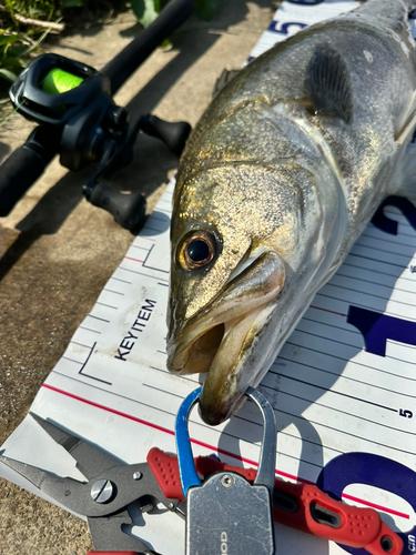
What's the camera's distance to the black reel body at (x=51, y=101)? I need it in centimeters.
Approximately 38.5 cm

